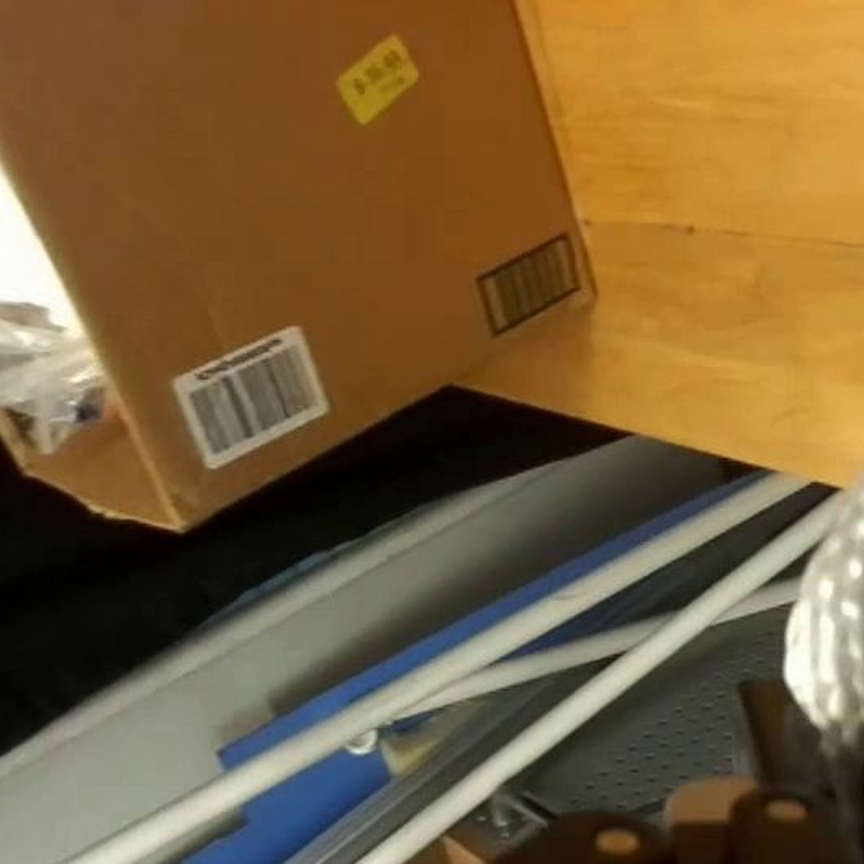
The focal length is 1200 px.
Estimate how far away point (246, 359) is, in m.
0.617
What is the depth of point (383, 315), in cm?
66.7
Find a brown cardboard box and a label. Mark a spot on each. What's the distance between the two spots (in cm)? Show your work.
Brown cardboard box: at (283, 169), depth ≈ 61.0 cm
Label: at (254, 390), depth ≈ 62.5 cm
Offset in the image plane ≈ 11.1 cm
Depth offset = 62.5 − 61.0 = 1.5 cm
Distance = √(offset in the image plane² + depth offset²) = √(11.1² + 1.5²) = 11.2 cm
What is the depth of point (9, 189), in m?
0.526
